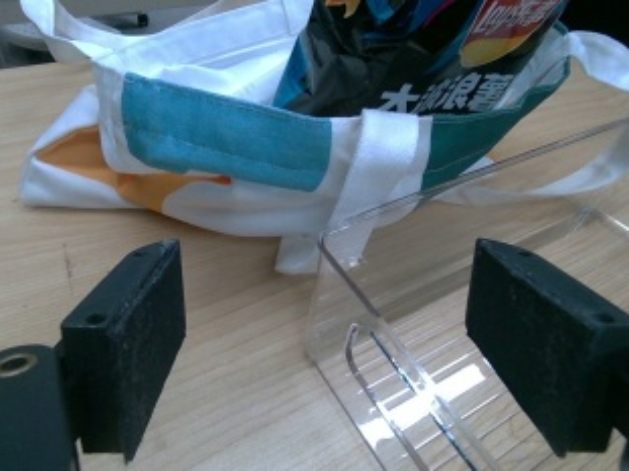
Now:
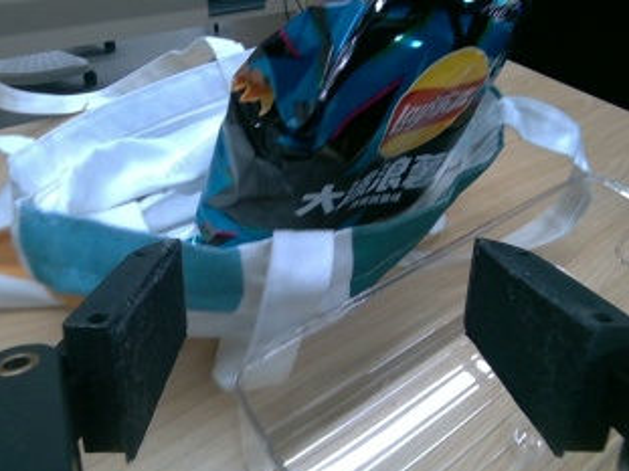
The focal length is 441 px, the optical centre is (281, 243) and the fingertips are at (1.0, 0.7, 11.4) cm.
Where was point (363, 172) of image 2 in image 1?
[441, 75]
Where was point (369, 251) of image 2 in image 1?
[444, 144]
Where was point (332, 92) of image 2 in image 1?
out of view
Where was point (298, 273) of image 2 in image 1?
[387, 143]
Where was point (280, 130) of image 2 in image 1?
[365, 28]
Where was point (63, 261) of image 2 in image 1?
[161, 128]
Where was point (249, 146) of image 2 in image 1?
[332, 47]
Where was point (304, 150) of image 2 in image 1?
[392, 41]
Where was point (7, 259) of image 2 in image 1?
[80, 161]
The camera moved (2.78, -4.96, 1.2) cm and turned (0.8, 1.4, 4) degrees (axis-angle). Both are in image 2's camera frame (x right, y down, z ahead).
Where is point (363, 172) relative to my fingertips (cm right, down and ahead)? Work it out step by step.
Match in image 1: (441, 75)
Lens distortion: small
With the camera's turn undone = (441, 75) rotated by (-0.8, -1.4, -4) degrees = (416, 73)
Shift in y = 73 - 172 = -99 px
Pixels from centre = 73 - 243 = -170 px
Depth = (focal length × move down - pixels from centre × move ahead) / shift = (441 × (-4.96) - (-170) × 1.2) / (-99) = (-2187.36 - (-204)) / (-99) = -1983.36 / (-99) = 20.0 cm
Right of the camera = (x - centre x) × depth / focal length = (363 - 281) × 20.0 / 441 = 3.7 cm
Down from the camera = (y - centre y) × depth / focal length = (172 - 243) × 20.0 / 441 = -3.2 cm
From the fingertips = (right, down, depth) - fingertips = (3.7, -3.2, 20.0) - (1.0, 0.7, 11.4) = (2.7, -3.9, 8.6) cm
Would closing now pinch that exact spot? no
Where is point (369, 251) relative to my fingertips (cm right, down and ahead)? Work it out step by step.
Match in image 1: (444, 144)
Lens distortion: small
With the camera's turn undone = (444, 144) rotated by (-0.8, -1.4, -4) degrees = (424, 141)
Shift in y = 141 - 251 = -110 px
Pixels from centre = 141 - 243 = -102 px
Depth = (focal length × move down - pixels from centre × move ahead) / shift = (441 × (-4.96) - (-102) × 1.2) / (-110) = (-2187.36 - (-122.4)) / (-110) = -2064.96 / (-110) = 18.8 cm
Right of the camera = (x - centre x) × depth / focal length = (369 - 281) × 18.8 / 441 = 3.8 cm
Down from the camera = (y - centre y) × depth / focal length = (251 - 243) × 18.8 / 441 = 0.3 cm
From the fingertips = (right, down, depth) - fingertips = (3.8, 0.3, 18.8) - (1.0, 0.7, 11.4) = (2.8, -0.4, 7.4) cm
Would closing now pinch that exact spot? no
